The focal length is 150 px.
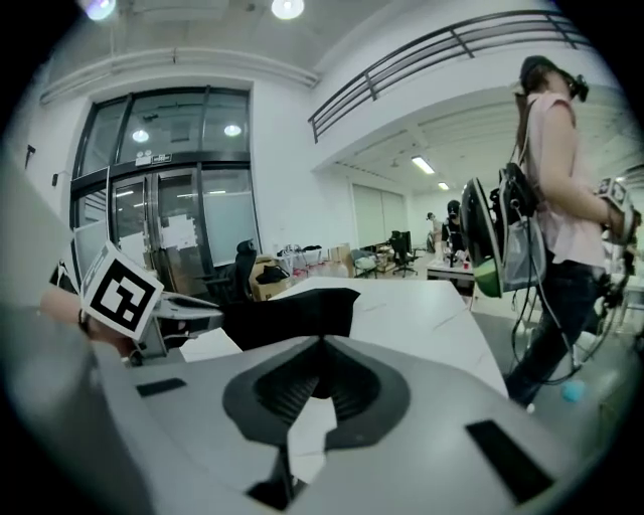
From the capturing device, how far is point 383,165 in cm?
339.6

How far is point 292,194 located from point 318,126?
1668mm

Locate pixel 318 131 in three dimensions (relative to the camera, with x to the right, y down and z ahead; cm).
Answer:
(-10.4, -277.3, 270.2)

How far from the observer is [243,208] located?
2.495 m

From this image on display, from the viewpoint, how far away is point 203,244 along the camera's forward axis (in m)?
2.124

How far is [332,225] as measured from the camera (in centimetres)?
333.8

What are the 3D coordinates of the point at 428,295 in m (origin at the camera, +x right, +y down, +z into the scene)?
(0.375, 0.126, 0.475)

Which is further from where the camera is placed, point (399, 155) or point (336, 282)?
point (399, 155)

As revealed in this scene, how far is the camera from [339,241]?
3490 mm

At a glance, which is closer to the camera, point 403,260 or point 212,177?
point 212,177

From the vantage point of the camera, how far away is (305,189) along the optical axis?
9.376 ft

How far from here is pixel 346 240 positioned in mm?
3624

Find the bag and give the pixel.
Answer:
(293,312)

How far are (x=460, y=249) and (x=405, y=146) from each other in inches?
92.48

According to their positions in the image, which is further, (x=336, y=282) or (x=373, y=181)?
(x=373, y=181)

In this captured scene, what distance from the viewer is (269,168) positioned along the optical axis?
2397 mm

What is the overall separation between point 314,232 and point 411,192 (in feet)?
16.916

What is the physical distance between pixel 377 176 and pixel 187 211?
4.872m
